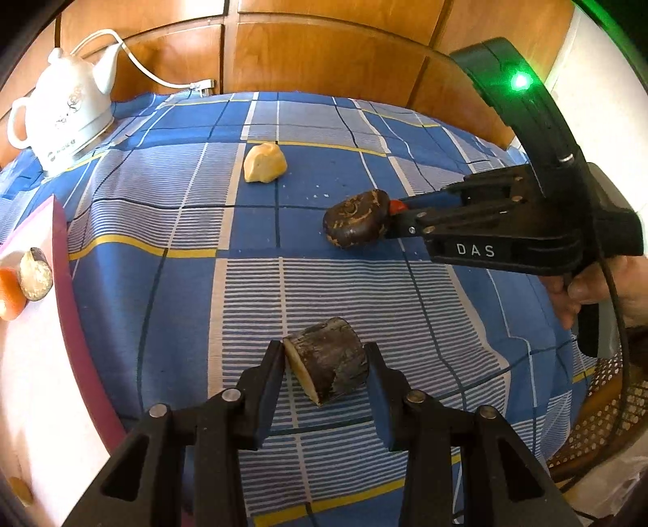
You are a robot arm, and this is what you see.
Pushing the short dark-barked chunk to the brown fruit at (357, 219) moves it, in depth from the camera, farther
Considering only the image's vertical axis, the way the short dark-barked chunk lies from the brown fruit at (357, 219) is down.
